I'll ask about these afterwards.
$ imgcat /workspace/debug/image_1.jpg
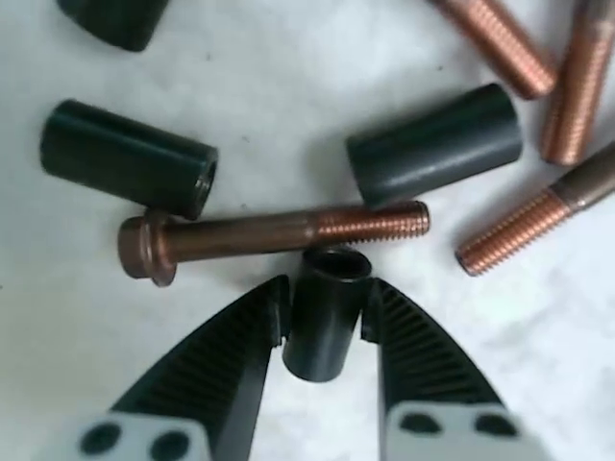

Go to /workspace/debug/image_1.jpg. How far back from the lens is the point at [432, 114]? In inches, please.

roughly 4.0 in

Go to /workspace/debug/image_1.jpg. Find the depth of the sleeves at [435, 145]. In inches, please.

roughly 3.9 in

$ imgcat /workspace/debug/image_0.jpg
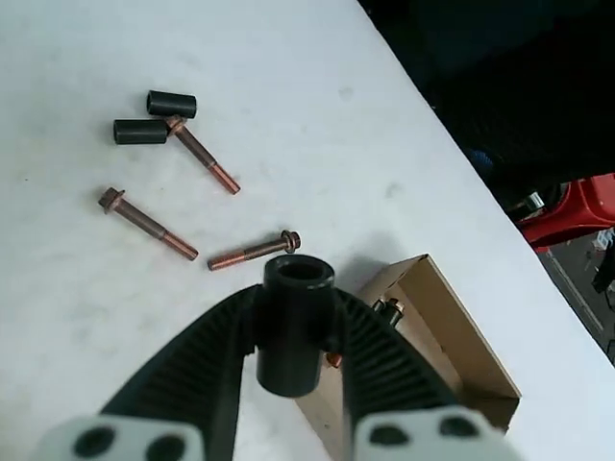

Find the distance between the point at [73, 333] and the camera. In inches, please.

roughly 10.6 in

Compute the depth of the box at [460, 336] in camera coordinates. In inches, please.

roughly 14.9 in

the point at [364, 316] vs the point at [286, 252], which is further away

the point at [286, 252]

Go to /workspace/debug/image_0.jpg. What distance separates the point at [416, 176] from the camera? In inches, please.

roughly 17.4 in

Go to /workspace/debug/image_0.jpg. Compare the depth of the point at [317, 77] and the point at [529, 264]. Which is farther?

the point at [529, 264]

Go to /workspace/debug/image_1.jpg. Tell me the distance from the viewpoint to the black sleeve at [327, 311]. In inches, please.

roughly 4.5 in

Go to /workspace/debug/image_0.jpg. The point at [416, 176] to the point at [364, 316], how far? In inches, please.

roughly 13.7 in

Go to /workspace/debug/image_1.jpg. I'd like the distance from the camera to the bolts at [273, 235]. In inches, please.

roughly 4.5 in

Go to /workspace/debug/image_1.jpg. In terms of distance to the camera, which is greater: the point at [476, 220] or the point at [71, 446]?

the point at [476, 220]

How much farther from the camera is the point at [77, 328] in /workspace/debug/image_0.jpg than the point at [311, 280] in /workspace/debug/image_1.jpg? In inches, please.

6.2 in

